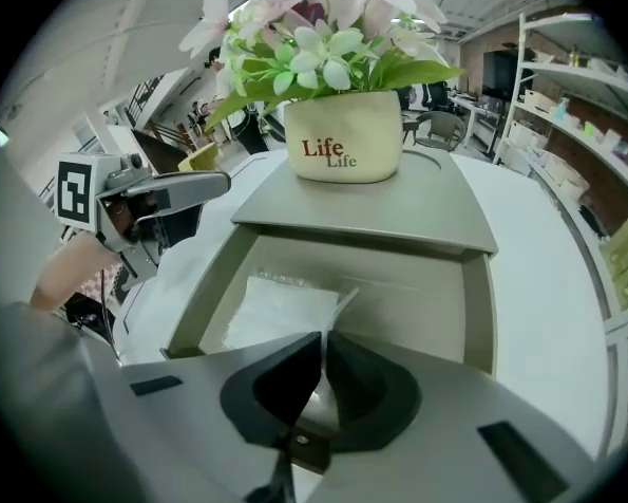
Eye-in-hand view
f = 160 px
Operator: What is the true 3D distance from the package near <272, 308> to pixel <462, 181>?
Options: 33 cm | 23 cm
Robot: 23 cm
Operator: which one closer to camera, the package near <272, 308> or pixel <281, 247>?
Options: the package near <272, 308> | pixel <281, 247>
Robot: the package near <272, 308>
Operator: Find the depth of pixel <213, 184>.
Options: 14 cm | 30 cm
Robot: 14 cm
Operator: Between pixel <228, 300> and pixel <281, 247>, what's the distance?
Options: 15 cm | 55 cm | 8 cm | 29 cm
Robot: 8 cm
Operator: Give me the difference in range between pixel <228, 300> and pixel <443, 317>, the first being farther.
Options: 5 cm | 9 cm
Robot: 5 cm
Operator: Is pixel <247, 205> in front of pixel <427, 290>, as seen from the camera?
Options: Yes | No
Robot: No
